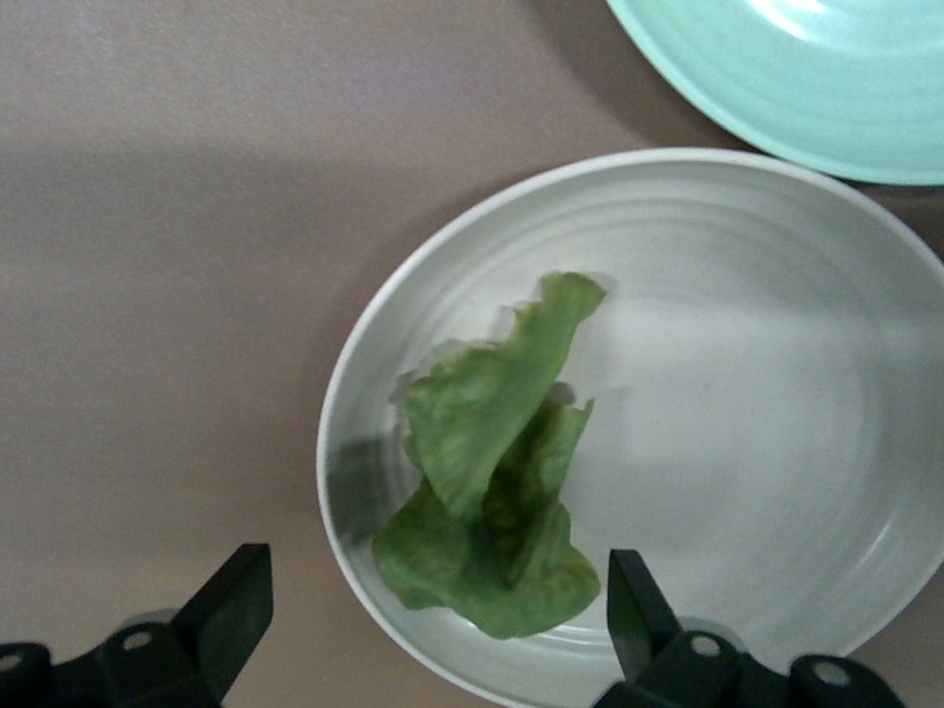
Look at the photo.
Which way must you shift to be aligned with the lettuce at [477, 545]: left or right?

Right

To get the tool pointing straight at the pale mint-green plate at [831, 84], which way do I go and by how much? A rough figure will do.

Right 10 cm, up 13 cm

